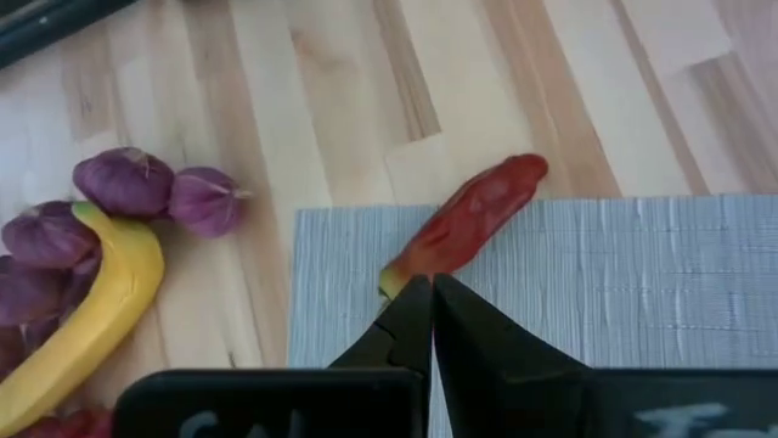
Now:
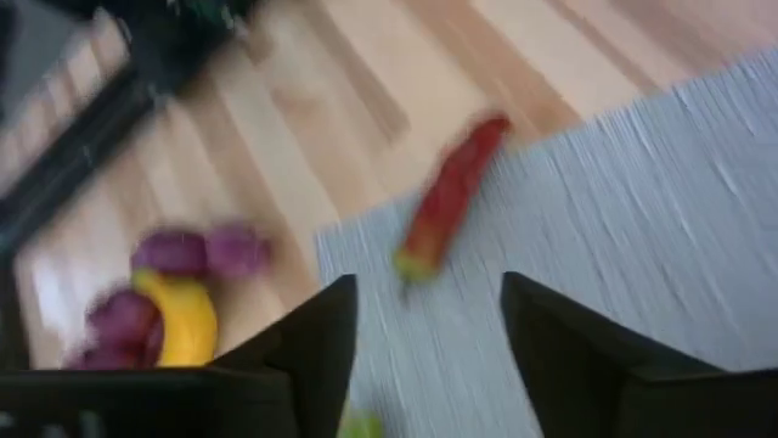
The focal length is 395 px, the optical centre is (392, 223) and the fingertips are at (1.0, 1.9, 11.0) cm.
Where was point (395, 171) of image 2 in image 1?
[409, 174]
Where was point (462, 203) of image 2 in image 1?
[472, 241]
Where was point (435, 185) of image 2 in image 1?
[448, 210]
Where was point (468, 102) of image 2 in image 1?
[510, 127]
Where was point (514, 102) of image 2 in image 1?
[558, 147]
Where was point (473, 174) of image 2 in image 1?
[494, 214]
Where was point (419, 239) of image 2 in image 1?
[413, 263]
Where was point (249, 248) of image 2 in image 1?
[223, 208]
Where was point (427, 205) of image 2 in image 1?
[432, 229]
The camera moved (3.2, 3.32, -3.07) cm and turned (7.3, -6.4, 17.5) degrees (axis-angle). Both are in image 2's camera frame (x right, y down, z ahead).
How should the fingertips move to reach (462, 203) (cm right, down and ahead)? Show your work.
In image 1: (472, 241)
Lens distortion: small
Corrected for the turn = (472, 241) rotated by (-7.3, 6.4, -17.5) degrees = (529, 260)
Disparity in x = 529 − 462 = 67 px
Pixels from centre = 529 − 392 = 137 px
Depth = (focal length × move right − pixels from centre × move ahead) ÷ disparity = (395 × 3.2 − 137 × (-3.07)) ÷ 67 = (1264 − (-420.59)) ÷ 67 = 1684.59 ÷ 67 = 25.1 cm
Right of the camera = (x − centre x) × depth ÷ focal length = (462 − 392) × 25.1 ÷ 395 = 4.4 cm
Down from the camera = (y − centre y) × depth ÷ focal length = (203 − 223) × 25.1 ÷ 395 = -1.3 cm
Offset = (right, down, depth) − fingertips = (4.4, -1.3, 25.1) − (1.0, 1.9, 11.0) = (3.4, -3.2, 14.1) cm
Between the fingers? no
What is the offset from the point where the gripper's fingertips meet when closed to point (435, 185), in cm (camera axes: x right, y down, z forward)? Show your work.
In image 1: (448, 210)
Lens distortion: small
Corrected for the turn = (448, 210) rotated by (-7.3, 6.4, -17.5) degrees = (494, 236)
Disparity in x = 494 − 435 = 59 px
Pixels from centre = 494 − 392 = 102 px
Depth = (focal length × move right − pixels from centre × move ahead) ÷ disparity = (395 × 3.2 − 102 × (-3.07)) ÷ 59 = (1264 − (-313.14)) ÷ 59 = 1577.14 ÷ 59 = 26.7 cm
Right of the camera = (x − centre x) × depth ÷ focal length = (435 − 392) × 26.7 ÷ 395 = 2.9 cm
Down from the camera = (y − centre y) × depth ÷ focal length = (185 − 223) × 26.7 ÷ 395 = -2.6 cm
Offset = (right, down, depth) − fingertips = (2.9, -2.6, 26.7) − (1.0, 1.9, 11.0) = (1.9, -4.5, 15.7) cm
Between the fingers? no
